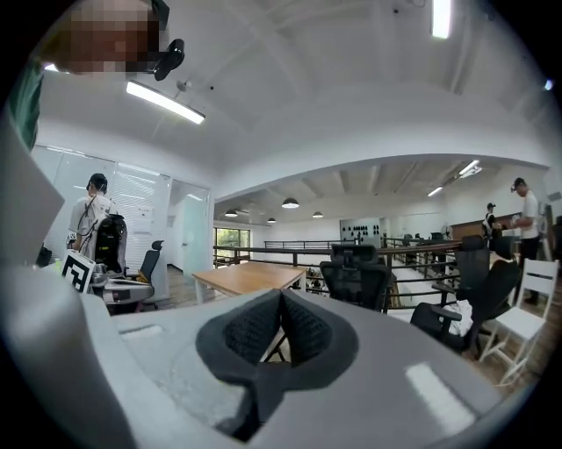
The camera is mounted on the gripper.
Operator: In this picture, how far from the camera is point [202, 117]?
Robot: 1.379 m
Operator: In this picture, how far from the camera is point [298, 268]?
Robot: 1.671 m
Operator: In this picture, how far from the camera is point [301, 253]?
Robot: 1.920 m
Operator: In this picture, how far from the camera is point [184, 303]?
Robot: 1.753 m
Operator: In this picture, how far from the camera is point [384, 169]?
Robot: 3.893 m
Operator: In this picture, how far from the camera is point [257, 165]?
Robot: 2.437 m
